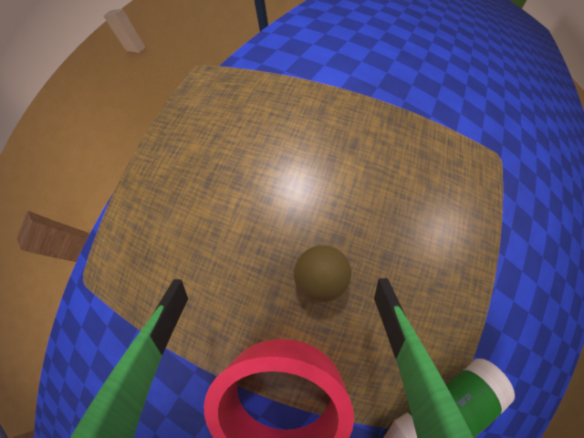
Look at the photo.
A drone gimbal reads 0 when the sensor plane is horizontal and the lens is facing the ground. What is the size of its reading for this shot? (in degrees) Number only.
15
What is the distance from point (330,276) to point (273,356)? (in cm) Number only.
5.9
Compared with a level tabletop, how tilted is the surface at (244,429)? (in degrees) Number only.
90
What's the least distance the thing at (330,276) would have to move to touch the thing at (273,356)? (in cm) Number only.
3.5
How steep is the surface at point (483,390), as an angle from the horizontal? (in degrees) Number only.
47
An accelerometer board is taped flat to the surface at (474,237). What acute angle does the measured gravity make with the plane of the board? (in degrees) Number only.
90
